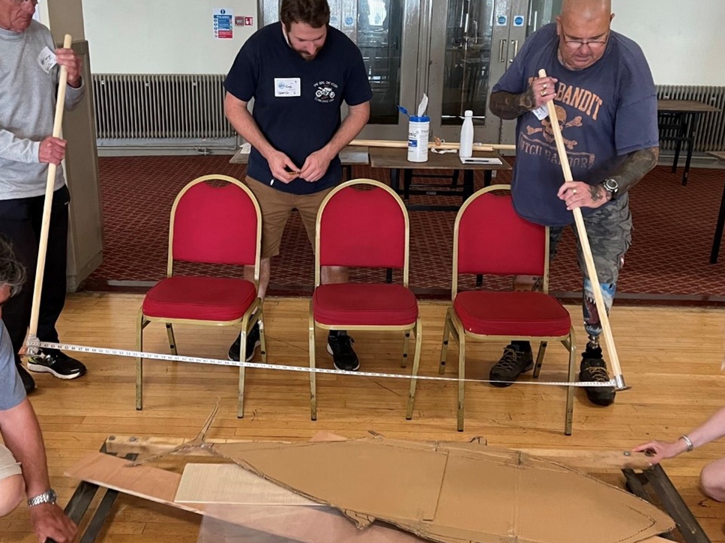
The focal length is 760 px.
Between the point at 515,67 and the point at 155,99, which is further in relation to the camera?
the point at 155,99

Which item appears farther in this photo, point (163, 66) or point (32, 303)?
point (163, 66)

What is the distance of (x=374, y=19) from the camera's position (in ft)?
27.7

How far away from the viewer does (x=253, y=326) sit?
341 centimetres

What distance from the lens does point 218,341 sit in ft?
12.2

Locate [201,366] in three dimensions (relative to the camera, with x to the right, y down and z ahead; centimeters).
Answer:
(-74, 44, 345)

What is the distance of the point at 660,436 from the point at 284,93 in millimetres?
2076

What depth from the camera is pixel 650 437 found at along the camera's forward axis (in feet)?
9.76

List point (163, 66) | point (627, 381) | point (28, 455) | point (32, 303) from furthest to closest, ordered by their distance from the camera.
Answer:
point (163, 66), point (627, 381), point (32, 303), point (28, 455)

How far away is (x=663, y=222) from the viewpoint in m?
6.28

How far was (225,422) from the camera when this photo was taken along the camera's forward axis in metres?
2.96

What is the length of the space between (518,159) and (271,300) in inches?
65.0

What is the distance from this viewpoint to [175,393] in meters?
3.19

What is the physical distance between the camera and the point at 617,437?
9.75 feet

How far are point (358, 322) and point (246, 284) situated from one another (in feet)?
1.74

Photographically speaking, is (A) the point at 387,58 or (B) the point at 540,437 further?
(A) the point at 387,58

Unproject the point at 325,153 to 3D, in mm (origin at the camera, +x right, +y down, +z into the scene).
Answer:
(-160, -507, 3283)

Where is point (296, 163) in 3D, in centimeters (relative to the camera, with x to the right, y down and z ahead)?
(-29, -48, 335)

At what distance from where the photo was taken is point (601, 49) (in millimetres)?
2848

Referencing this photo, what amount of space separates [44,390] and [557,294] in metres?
2.82

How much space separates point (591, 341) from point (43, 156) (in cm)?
238

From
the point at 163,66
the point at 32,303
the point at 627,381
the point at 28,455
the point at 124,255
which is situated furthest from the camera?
the point at 163,66

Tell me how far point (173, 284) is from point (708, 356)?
101 inches
